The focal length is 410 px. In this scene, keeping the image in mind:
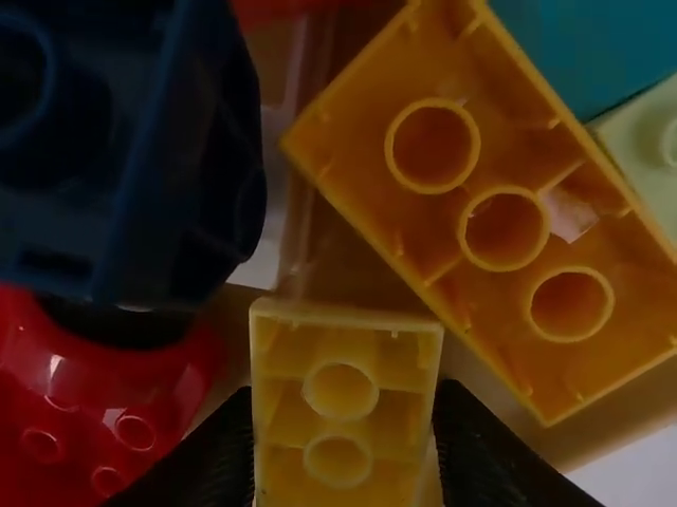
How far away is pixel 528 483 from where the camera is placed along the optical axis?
0.180 feet

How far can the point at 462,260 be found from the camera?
6.8 centimetres

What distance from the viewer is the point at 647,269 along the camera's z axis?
6.4 cm

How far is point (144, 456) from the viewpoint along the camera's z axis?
0.081 metres

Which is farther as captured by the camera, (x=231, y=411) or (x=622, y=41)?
(x=231, y=411)

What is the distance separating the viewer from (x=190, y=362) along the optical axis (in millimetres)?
79

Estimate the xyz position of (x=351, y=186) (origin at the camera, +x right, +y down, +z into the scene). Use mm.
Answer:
(1, -11, 66)

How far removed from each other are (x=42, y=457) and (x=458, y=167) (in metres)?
0.098

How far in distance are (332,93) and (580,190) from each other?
4.1cm

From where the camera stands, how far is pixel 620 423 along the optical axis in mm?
84

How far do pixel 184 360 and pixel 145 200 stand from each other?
4.8cm

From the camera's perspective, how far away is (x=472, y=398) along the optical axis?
0.267ft

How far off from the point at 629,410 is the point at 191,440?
84 millimetres

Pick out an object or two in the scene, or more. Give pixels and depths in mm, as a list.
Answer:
- yellow plastic block [346,421]: 78 mm

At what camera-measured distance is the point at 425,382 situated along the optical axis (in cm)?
7.5

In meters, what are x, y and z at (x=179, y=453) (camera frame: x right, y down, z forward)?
(-0.026, 0.030, 0.063)
